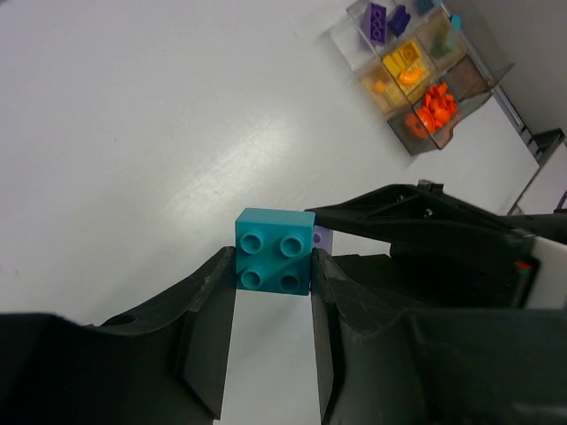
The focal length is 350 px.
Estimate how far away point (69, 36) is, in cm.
39.7
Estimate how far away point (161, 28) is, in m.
0.435
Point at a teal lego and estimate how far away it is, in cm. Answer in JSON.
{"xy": [275, 238], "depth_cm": 13.8}
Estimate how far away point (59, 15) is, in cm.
39.5
